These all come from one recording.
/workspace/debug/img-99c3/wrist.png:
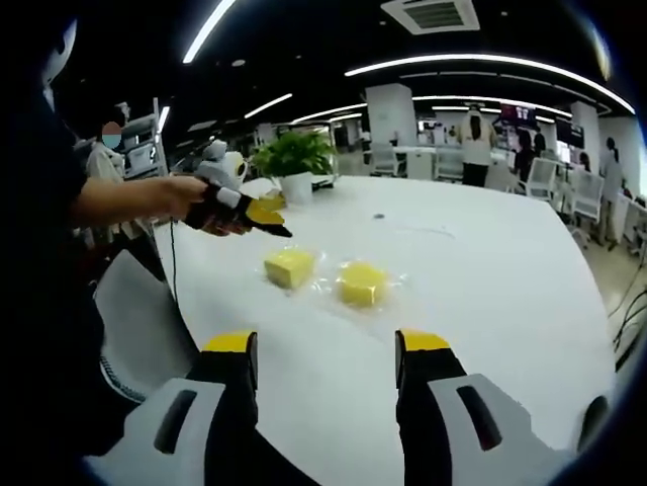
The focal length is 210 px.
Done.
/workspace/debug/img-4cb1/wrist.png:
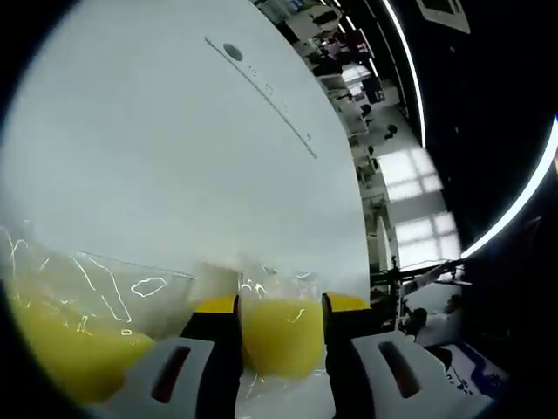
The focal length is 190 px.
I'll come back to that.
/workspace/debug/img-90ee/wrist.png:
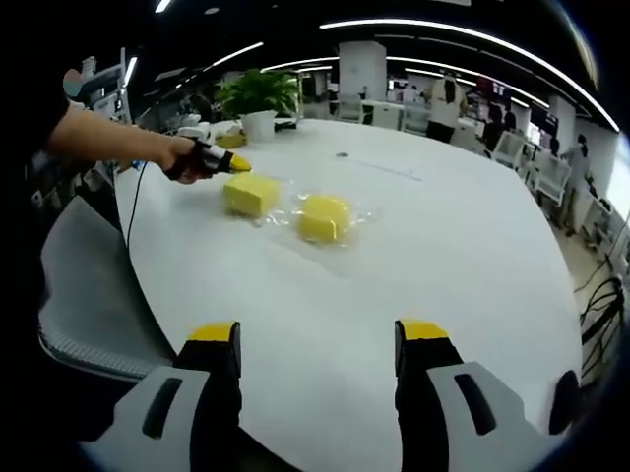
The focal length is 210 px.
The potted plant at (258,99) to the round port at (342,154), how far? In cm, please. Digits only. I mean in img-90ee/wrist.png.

43

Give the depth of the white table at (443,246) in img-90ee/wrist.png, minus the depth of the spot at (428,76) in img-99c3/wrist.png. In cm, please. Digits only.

-354

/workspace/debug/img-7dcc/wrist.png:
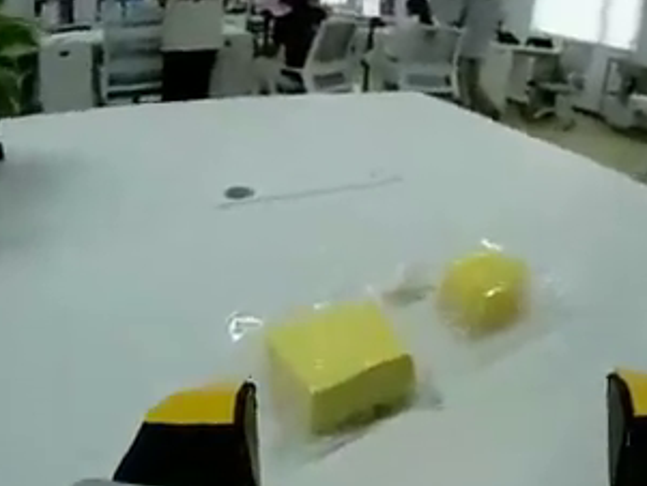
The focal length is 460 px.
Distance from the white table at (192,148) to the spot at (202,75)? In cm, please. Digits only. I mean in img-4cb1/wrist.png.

9

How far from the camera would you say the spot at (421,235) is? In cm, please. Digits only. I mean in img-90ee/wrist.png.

30

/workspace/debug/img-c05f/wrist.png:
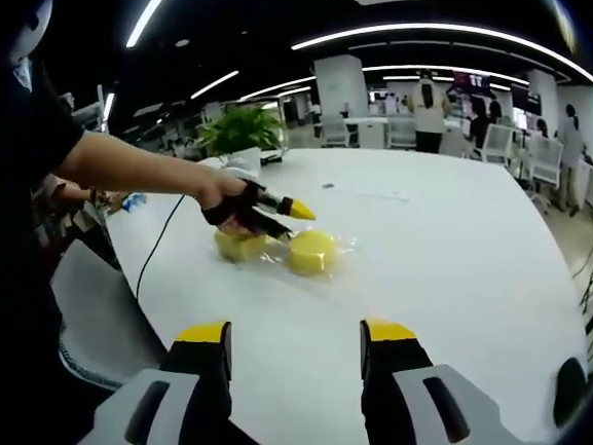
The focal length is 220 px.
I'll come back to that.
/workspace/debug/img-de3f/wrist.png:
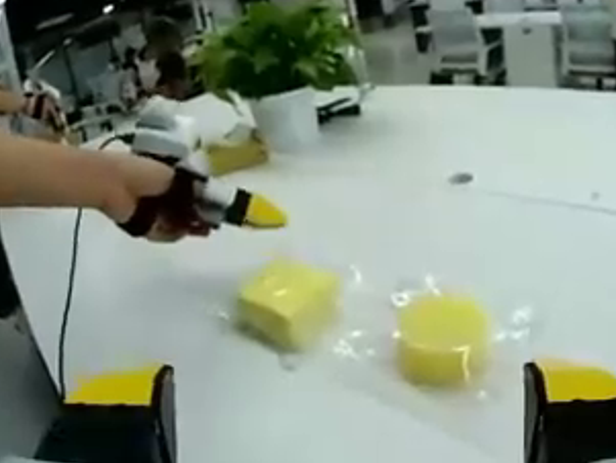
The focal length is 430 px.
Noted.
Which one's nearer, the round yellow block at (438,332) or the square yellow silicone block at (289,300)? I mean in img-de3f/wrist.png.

round yellow block

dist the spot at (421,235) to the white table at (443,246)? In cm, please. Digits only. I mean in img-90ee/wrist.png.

4

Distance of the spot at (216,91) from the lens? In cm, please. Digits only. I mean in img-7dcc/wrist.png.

298

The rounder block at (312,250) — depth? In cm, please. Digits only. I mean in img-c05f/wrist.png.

34

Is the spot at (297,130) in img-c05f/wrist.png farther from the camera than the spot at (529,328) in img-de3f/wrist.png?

yes

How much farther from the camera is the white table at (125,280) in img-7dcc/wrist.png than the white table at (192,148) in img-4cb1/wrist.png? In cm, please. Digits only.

31

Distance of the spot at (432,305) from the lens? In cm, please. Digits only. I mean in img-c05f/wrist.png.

23

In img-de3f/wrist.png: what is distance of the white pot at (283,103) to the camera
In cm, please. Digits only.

87

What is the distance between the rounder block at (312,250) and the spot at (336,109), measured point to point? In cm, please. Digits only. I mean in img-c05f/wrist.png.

567

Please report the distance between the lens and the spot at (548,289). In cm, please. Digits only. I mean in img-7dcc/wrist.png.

43

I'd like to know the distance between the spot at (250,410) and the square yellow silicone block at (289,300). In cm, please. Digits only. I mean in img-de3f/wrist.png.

11

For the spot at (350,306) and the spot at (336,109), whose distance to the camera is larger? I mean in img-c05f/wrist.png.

spot at (336,109)

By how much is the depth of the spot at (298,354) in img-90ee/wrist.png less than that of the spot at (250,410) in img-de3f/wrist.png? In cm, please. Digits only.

17

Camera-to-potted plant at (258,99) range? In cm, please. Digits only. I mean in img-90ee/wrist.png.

68

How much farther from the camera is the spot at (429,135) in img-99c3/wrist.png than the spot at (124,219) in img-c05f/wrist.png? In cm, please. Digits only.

386

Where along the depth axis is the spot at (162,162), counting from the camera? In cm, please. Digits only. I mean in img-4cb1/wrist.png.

10

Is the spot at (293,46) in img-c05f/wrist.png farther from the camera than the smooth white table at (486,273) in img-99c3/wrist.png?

yes

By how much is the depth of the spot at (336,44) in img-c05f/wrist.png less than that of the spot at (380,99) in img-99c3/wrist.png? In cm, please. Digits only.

77

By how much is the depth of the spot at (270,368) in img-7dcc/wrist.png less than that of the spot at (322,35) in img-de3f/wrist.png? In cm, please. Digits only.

48

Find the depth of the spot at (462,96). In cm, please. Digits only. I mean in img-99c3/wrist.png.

403

